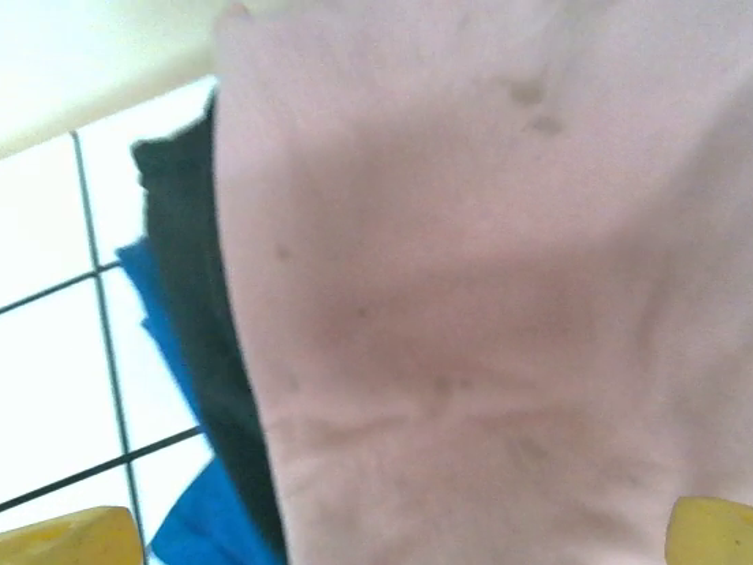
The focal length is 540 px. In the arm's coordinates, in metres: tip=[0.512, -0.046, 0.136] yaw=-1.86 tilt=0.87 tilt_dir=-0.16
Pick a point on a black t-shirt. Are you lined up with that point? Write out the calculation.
Black t-shirt: at (205, 314)
Where the gripper would land if lowered straight down: (448, 545)
Gap right in the image: about -0.087 m
Gap up in the image: about 0.085 m
Image right, in the arm's axes = (cos(yaw), sin(yaw)) = (cos(-1.86), sin(-1.86)) = (-0.285, -0.958)
Image up, in the arm's axes = (-sin(yaw), cos(yaw)) = (0.958, -0.285)
Move = gap right * image right + gap up * image up = -0.087 * (-0.285, -0.958) + 0.085 * (0.958, -0.285) = (0.106, 0.059) m
Goal = tip + move = (0.512, -0.046) + (0.106, 0.059) = (0.618, 0.013) m
Length of the move = sqrt(0.106^2 + 0.059^2) = 0.121 m
Lined up (within 0.02 m)? 0.121 >= 0.02, so no
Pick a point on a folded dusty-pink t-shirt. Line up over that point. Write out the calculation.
Folded dusty-pink t-shirt: at (498, 302)
Where the gripper would land if lowered straight down: (448, 545)
Gap right in the image: about 0.024 m
Gap up in the image: about 0.070 m
Image right, in the arm's axes = (cos(yaw), sin(yaw)) = (cos(-1.86), sin(-1.86)) = (-0.285, -0.958)
Image up, in the arm's axes = (-sin(yaw), cos(yaw)) = (0.958, -0.285)
Move = gap right * image right + gap up * image up = 0.024 * (-0.285, -0.958) + 0.070 * (0.958, -0.285) = (0.060, -0.043) m
Goal = tip + move = (0.512, -0.046) + (0.060, -0.043) = (0.572, -0.089) m
Length of the move = sqrt(0.060^2 + (-0.043)^2) = 0.074 m
Lined up before the move (within 0.02 m)? 0.074 >= 0.02, so no
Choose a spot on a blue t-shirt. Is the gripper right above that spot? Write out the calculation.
Blue t-shirt: at (218, 547)
Where the gripper would land if lowered straight down: (448, 545)
Gap right in the image: about -0.092 m
Gap up in the image: about 0.001 m
Image right, in the arm's axes = (cos(yaw), sin(yaw)) = (cos(-1.86), sin(-1.86)) = (-0.285, -0.958)
Image up, in the arm's axes = (-sin(yaw), cos(yaw)) = (0.958, -0.285)
Move = gap right * image right + gap up * image up = -0.092 * (-0.285, -0.958) + 0.001 * (0.958, -0.285) = (0.027, 0.088) m
Goal = tip + move = (0.512, -0.046) + (0.027, 0.088) = (0.539, 0.042) m
Length of the move = sqrt(0.027^2 + 0.088^2) = 0.092 m
Lined up (within 0.02 m)? 0.092 >= 0.02, so no
